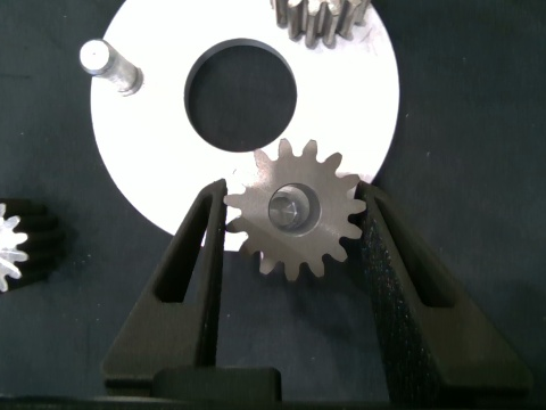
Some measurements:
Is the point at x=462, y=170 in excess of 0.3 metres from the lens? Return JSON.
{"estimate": false}
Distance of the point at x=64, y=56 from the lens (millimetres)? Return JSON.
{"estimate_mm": 172}
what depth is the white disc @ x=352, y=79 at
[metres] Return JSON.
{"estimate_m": 0.158}
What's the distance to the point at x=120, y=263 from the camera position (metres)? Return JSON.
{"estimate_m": 0.171}
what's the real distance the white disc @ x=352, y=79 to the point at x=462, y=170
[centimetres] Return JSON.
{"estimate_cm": 6.4}
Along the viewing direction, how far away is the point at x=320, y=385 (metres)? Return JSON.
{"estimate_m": 0.169}
